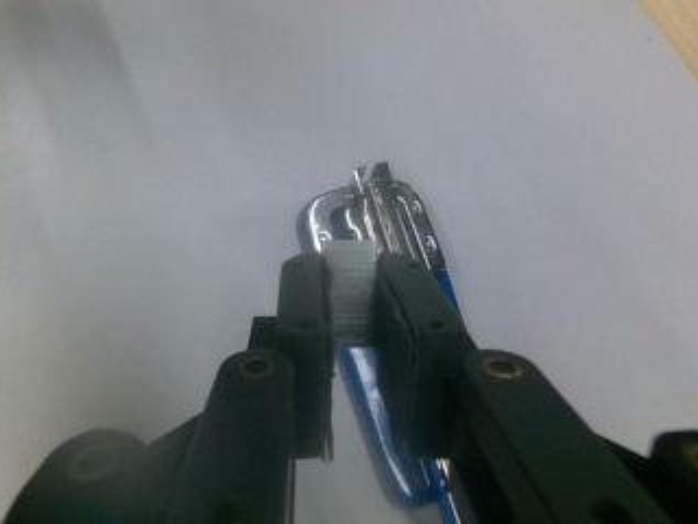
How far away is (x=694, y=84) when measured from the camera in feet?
0.92

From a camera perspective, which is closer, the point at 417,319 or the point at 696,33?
the point at 417,319

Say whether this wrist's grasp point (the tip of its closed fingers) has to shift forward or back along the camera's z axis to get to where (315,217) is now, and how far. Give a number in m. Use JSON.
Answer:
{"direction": "forward", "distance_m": 0.096}

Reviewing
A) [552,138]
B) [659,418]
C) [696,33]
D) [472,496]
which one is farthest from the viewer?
[696,33]

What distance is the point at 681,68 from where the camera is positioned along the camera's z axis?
0.930 feet

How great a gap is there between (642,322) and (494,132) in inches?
4.51

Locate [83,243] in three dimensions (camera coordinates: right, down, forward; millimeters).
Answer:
(-120, -8, 204)

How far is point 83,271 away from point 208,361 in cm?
6.9

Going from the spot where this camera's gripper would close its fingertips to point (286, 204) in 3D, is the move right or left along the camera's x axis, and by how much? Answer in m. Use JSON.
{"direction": "left", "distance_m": 0.029}

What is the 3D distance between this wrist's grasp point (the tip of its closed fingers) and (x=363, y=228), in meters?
0.09

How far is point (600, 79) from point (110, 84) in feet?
0.87

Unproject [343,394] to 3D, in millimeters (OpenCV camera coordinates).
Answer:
(-3, 55, 199)

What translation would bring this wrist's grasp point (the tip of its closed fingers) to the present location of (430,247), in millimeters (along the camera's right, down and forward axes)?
(36, -12, 96)

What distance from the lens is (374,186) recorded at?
192 mm

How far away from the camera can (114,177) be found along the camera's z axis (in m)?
0.22

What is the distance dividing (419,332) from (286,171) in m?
0.17

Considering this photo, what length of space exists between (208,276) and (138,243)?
0.04 metres

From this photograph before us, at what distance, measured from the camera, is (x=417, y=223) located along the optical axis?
8.25 inches

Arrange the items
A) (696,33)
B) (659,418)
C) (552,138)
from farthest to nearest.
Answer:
(696,33), (552,138), (659,418)

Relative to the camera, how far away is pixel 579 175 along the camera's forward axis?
251mm

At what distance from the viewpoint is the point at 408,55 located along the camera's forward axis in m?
0.26

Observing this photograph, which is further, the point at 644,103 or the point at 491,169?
the point at 644,103

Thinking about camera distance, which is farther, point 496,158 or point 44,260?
point 496,158

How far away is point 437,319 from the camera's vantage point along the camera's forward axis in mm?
75

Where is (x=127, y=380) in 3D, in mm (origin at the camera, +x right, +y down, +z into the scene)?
(-91, 49, 187)

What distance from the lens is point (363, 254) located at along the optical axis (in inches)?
3.79

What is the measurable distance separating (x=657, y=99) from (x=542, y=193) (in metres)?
0.10
